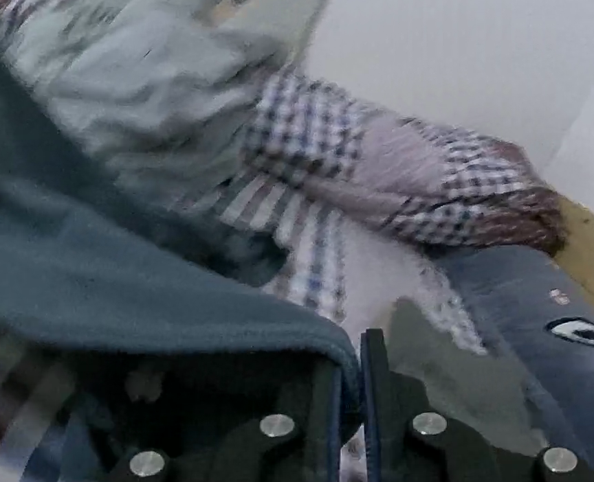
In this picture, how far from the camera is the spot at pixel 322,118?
100.9 centimetres
